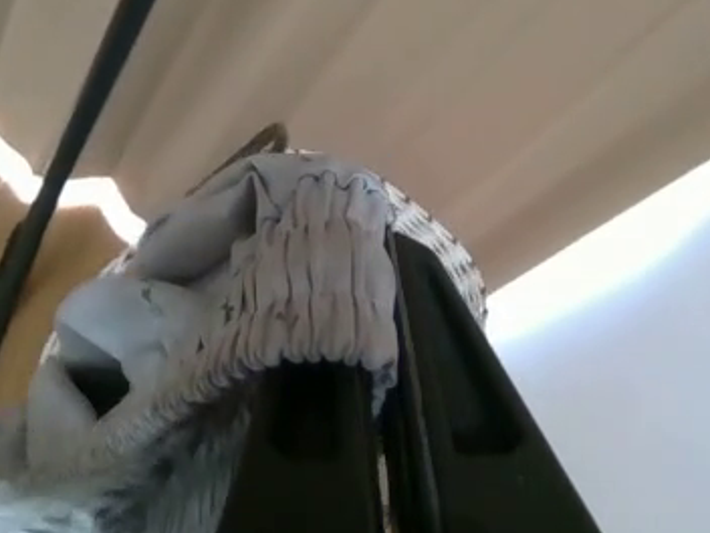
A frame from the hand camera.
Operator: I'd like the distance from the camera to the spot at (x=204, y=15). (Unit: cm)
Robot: Along the camera's viewing axis, the spot at (x=204, y=15) is 73.2cm out.
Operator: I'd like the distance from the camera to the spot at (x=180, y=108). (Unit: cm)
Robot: Along the camera's viewing axis, the spot at (x=180, y=108) is 85.2cm out.
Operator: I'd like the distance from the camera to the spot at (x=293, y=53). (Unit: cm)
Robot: Along the camera's viewing axis, the spot at (x=293, y=53) is 78.5cm out.
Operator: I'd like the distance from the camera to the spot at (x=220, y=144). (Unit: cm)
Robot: Along the camera's viewing axis, the spot at (x=220, y=144) is 89.9cm out.
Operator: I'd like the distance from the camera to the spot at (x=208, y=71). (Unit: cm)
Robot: Along the camera's viewing axis, the spot at (x=208, y=71) is 80.2cm out.
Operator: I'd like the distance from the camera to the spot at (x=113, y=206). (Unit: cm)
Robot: Along the camera's viewing axis, the spot at (x=113, y=206) is 97.0cm out.
